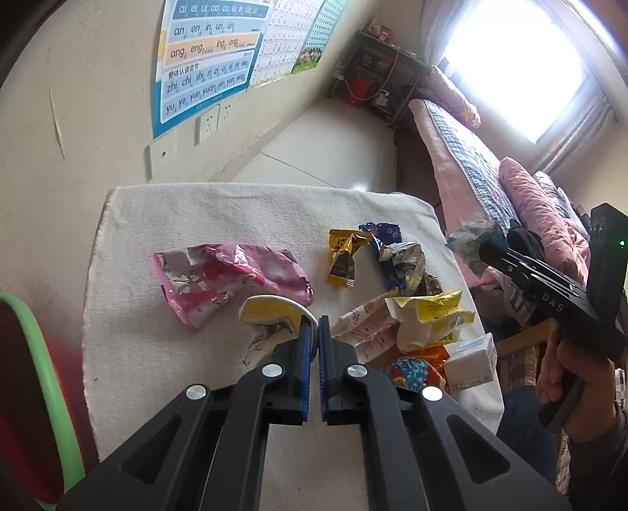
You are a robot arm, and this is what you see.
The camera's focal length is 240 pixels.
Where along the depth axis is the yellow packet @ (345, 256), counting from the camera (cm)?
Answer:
It's about 25.3 centimetres away.
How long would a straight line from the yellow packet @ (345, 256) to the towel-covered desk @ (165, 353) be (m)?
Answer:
About 0.203 metres apart.
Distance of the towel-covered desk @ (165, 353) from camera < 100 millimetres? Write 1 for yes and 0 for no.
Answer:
0
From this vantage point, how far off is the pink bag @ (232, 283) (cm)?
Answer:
Its depth is about 20.9 centimetres.
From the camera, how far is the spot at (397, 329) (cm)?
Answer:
The spot at (397, 329) sits about 23.1 centimetres away.
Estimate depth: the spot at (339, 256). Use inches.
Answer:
That's 9.9 inches.
